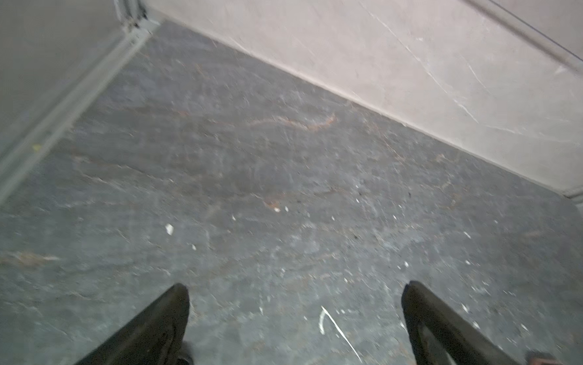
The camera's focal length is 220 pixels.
**Please verify whether the lens is less than 160 millimeters from the spot at pixel (x=171, y=148).**
No.

**Report the depth value at the spot at pixel (x=557, y=48). Answer in millimetres. Just the number.**
352

**How far off is the spot at pixel (x=67, y=102) from whoever took this picture (millimetres)? Just the number.**
286

**How far apart, point to point, are the spot at pixel (x=171, y=148) and the spot at pixel (x=548, y=61) (millimetres)? Just the number.**
640

**Guess how far the spot at pixel (x=425, y=250) is from the lens. Answer in millimetres. Just the number.**
360

**Depth estimate for the spot at pixel (x=545, y=239), please. Answer in millimetres. Just the number.**
480

**distance camera the spot at pixel (x=445, y=242)
Answer in millimetres. Just the number.**
381

